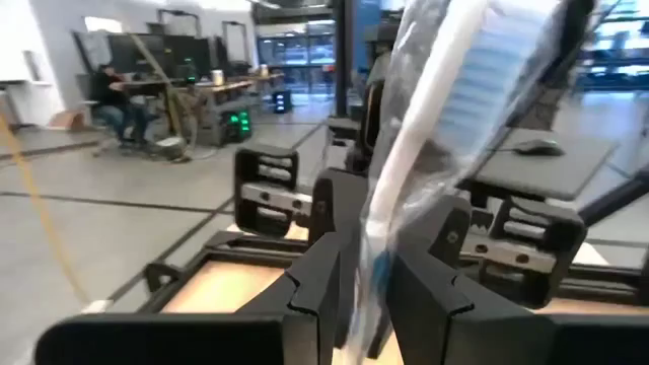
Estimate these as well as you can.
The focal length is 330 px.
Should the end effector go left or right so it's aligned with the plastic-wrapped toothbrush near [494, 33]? Right
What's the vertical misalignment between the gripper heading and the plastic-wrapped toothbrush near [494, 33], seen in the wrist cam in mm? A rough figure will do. 61 millimeters up
